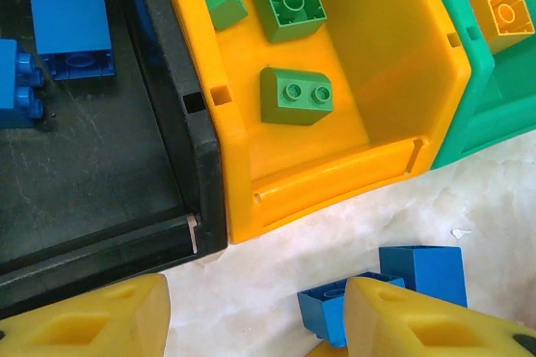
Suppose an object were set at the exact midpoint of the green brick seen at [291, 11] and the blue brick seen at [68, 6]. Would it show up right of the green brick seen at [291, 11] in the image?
no
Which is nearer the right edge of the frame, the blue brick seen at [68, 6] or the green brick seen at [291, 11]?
the green brick
